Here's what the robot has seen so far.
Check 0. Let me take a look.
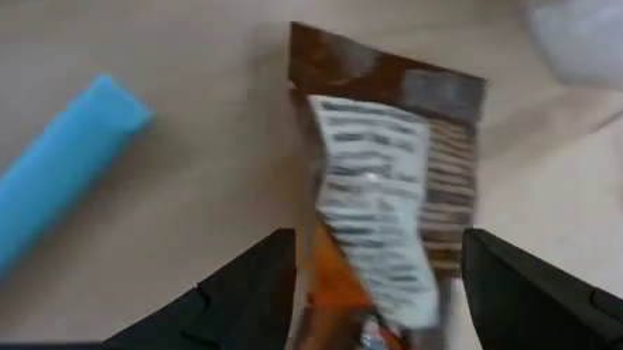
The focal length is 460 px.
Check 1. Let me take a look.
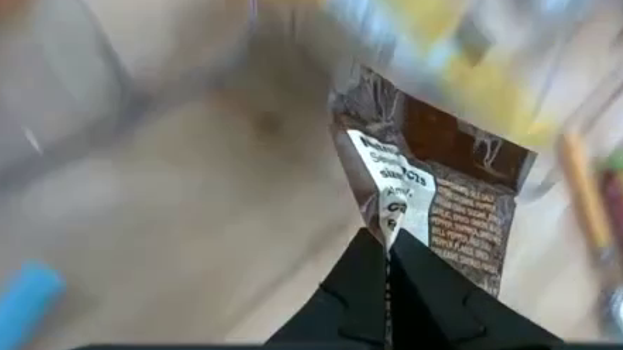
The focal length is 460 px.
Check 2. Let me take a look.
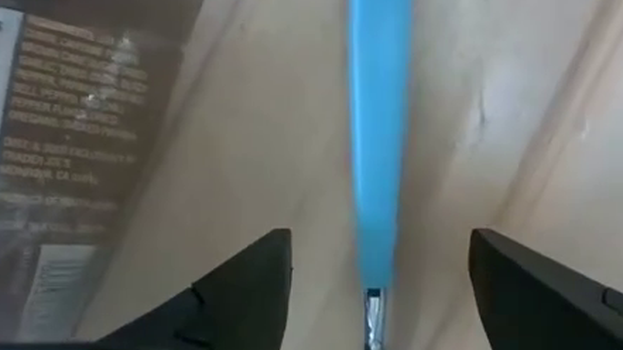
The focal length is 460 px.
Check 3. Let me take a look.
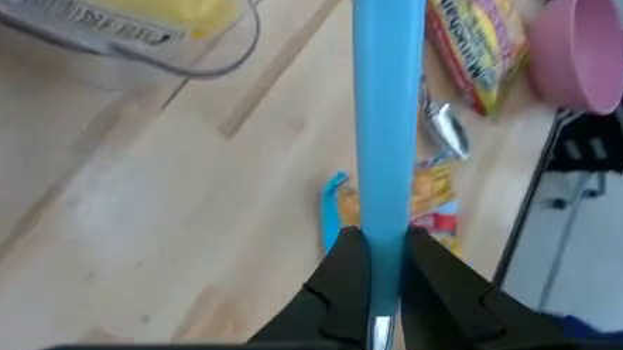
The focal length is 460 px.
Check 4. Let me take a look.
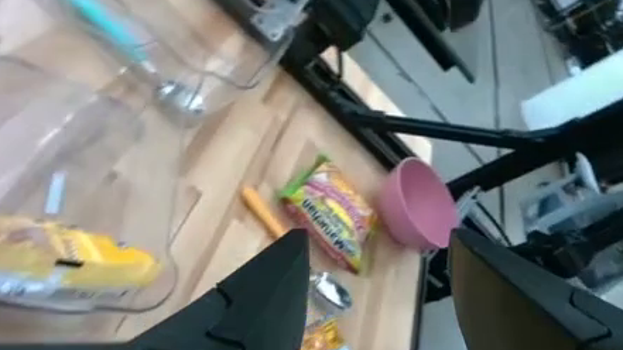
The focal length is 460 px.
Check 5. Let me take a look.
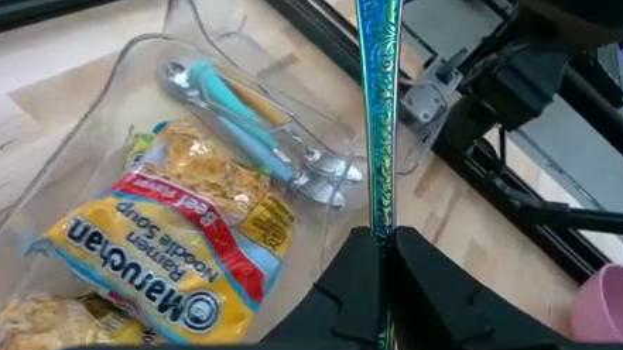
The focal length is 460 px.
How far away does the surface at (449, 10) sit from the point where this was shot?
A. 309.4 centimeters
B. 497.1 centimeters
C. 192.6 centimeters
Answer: A.
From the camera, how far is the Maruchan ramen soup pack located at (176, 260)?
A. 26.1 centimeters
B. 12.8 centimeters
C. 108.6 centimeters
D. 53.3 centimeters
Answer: A.
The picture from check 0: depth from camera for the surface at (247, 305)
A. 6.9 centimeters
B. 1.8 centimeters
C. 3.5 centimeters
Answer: A.
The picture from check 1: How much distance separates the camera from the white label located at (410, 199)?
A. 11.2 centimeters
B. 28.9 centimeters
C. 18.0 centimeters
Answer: A.
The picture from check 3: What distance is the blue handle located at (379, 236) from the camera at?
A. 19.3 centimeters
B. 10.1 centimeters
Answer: B.
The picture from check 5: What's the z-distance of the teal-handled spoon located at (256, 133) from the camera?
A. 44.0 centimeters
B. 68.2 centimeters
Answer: A.
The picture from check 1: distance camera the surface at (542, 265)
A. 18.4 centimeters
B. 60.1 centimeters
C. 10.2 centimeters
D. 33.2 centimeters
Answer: D.
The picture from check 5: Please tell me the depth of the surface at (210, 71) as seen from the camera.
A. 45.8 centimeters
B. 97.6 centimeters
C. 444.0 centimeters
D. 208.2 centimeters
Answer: A.
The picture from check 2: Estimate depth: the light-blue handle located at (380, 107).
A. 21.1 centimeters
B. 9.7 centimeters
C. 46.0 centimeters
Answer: B.
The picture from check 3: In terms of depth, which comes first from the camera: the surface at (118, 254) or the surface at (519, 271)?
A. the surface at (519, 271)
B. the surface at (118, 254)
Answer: B.
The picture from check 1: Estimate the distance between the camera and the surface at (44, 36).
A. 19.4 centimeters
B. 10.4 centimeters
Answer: A.
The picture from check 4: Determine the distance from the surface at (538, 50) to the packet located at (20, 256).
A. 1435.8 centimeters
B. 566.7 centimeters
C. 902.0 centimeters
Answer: B.
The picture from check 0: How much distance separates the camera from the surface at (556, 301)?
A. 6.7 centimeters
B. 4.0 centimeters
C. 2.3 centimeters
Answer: A.
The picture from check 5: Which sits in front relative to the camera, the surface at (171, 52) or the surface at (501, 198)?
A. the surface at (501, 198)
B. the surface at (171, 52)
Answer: B.
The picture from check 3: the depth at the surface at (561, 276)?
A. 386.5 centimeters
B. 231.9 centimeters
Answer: B.
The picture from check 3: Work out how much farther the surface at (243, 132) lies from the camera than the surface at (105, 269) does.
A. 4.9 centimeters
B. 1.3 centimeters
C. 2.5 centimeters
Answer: A.
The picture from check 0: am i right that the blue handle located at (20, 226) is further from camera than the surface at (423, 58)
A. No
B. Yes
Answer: A.
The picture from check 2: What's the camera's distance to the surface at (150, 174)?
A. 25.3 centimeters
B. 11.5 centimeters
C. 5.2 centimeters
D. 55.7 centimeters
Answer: B.
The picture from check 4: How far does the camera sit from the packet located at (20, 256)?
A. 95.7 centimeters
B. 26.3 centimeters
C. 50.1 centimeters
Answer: B.
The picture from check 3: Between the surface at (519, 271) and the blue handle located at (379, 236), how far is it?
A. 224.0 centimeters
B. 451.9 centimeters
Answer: A.
